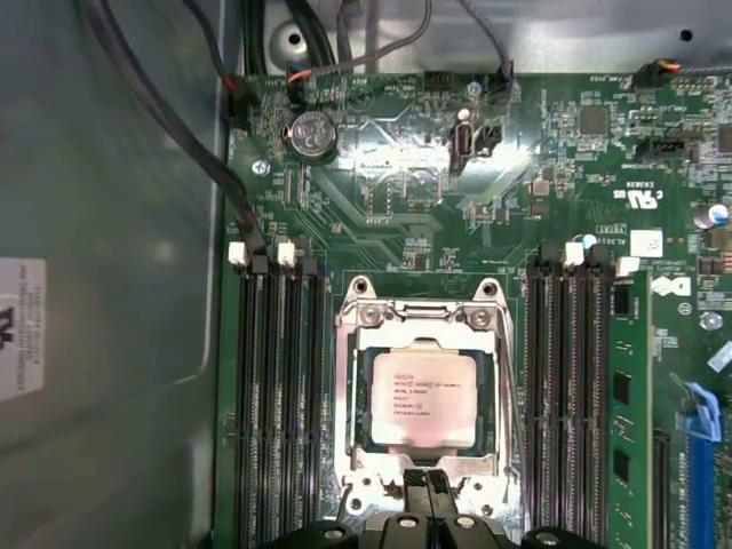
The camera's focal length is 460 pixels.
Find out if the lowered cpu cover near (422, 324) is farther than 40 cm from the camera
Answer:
no
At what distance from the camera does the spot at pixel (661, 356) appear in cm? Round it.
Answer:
19 cm
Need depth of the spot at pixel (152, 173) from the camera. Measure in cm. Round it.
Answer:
15 cm
